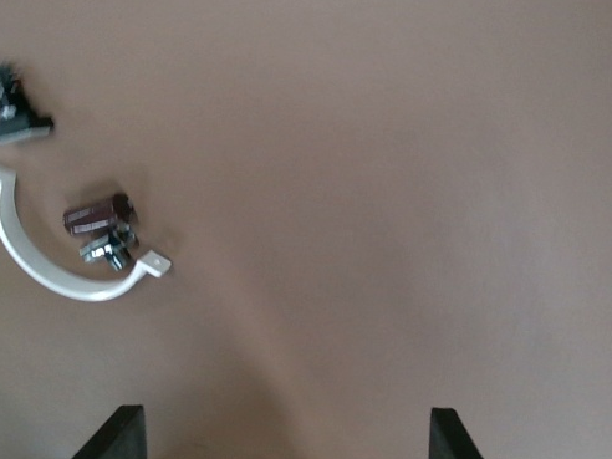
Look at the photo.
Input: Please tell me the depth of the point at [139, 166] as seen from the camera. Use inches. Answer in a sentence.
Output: The distance between the lens and the point at [139, 166] is 17.9 in.
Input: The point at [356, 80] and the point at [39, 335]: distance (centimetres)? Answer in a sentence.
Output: The vector from the point at [356, 80] to the point at [39, 335] has a length of 46.9 cm.
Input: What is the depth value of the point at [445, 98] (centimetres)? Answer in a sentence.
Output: From the lens, the point at [445, 98] is about 38.5 cm away.
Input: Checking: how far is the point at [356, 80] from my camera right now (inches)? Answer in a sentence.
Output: The distance between the lens and the point at [356, 80] is 15.4 in.
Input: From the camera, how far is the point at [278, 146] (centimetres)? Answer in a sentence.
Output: The point at [278, 146] appears at a camera distance of 42.5 cm.
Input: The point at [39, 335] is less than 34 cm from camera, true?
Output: No.
